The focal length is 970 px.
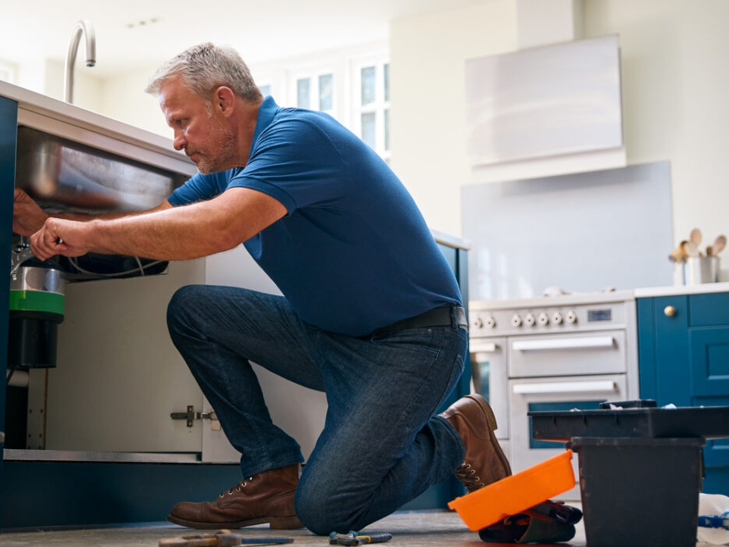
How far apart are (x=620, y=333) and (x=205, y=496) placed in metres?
2.35

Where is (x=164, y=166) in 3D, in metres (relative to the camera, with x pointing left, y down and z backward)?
(0.47, -0.25, -2.28)

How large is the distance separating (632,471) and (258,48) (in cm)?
515

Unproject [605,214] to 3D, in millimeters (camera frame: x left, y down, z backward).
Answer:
(-1211, -296, -4886)

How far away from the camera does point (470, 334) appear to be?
443 cm

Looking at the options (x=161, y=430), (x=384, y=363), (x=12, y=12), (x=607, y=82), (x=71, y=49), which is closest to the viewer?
(x=384, y=363)

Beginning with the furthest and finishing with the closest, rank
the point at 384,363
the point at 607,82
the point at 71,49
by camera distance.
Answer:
the point at 607,82, the point at 71,49, the point at 384,363

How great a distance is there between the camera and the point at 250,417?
7.14 ft

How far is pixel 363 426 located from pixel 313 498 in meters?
0.17

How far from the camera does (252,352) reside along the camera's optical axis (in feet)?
7.34

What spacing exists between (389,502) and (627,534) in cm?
58

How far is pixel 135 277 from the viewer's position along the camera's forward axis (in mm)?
2456

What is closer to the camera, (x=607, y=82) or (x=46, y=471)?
(x=46, y=471)

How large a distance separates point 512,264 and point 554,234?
0.27m

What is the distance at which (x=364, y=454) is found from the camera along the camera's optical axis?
189 cm

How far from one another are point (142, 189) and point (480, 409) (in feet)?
3.11

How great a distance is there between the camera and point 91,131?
6.80 ft

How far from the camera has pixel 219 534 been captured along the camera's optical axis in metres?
1.46

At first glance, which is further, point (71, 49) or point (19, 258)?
point (71, 49)

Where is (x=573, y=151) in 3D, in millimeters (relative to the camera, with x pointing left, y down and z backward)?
(-1026, -596, -4774)

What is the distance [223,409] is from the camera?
2199 mm

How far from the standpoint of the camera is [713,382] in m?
3.96

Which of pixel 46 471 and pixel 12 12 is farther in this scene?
pixel 12 12
